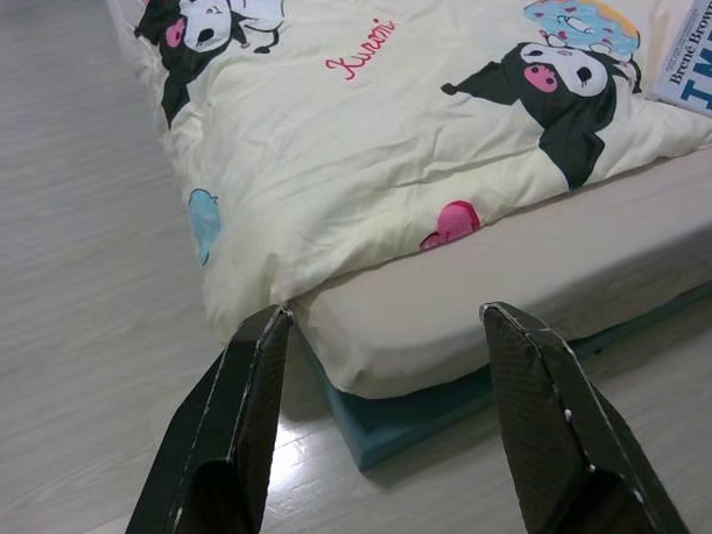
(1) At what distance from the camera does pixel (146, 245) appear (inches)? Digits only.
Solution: 35.8
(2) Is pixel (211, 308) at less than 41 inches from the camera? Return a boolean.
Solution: True
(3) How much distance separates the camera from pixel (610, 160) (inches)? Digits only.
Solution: 20.1
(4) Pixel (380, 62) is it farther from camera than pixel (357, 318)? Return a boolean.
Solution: True
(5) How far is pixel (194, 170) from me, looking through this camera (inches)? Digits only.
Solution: 21.7
